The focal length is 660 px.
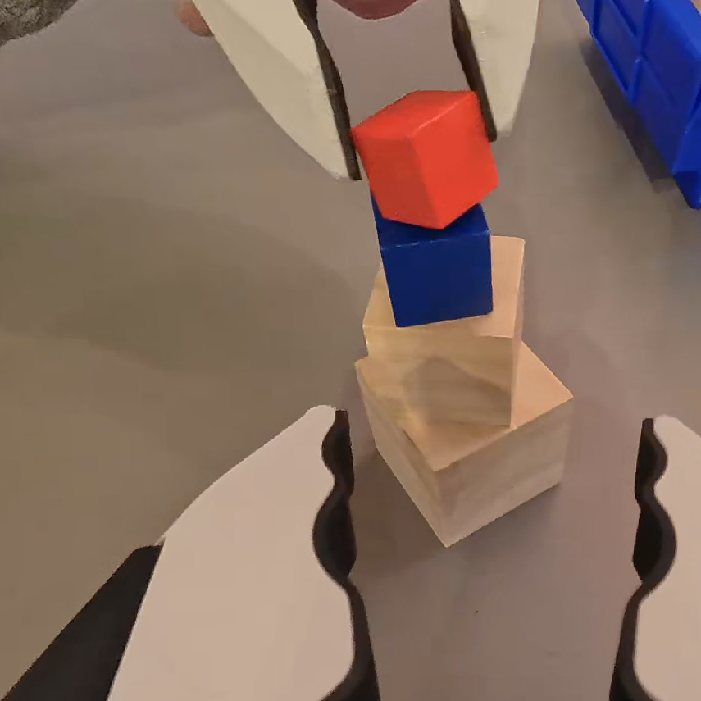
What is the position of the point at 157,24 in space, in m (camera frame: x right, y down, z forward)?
(-0.119, -0.209, 0.521)

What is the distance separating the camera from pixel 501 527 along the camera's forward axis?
0.727 ft

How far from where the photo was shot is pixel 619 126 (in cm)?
37.2

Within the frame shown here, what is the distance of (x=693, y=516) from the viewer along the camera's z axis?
3.39 inches

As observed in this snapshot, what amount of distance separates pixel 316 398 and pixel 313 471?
0.17 metres

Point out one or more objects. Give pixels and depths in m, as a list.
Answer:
- blue cube (436, 274): 0.158 m
- small red cube (426, 157): 0.139 m

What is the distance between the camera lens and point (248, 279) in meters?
0.33

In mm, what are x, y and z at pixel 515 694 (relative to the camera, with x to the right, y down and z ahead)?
(49, 106, 182)

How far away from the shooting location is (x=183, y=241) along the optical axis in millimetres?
357

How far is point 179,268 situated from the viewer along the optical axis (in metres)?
0.34

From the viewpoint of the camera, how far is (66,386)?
0.996 ft

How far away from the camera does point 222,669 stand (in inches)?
2.90
